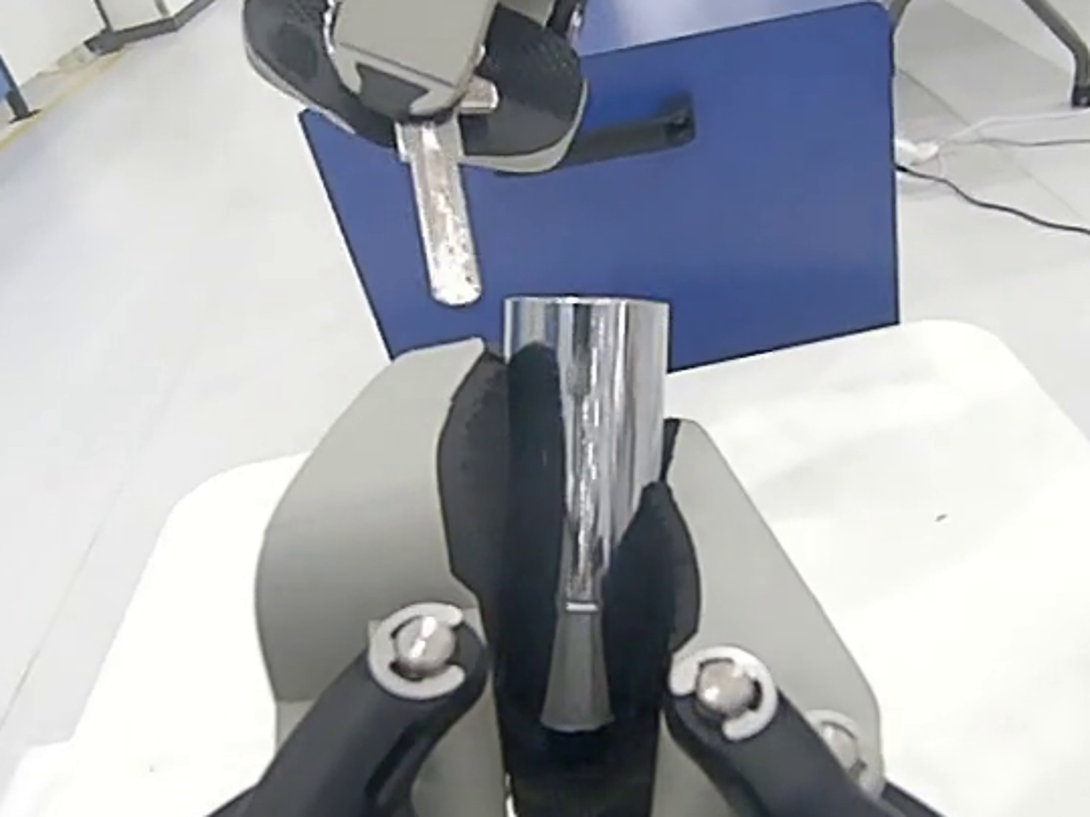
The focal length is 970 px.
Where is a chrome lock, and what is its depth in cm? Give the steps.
Pixel: (583, 445)
Endpoints: (586, 298), (586, 731)
Size in pixels = 731 − 298 = 433 px
Physical size ≈ 5.0 cm
Distance from the camera = focal length × physical size / size in pixels = 970 × 5.0 / 433 = 11.2 cm
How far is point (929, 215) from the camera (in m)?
2.120
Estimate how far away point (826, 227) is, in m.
0.692
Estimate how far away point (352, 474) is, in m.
0.100
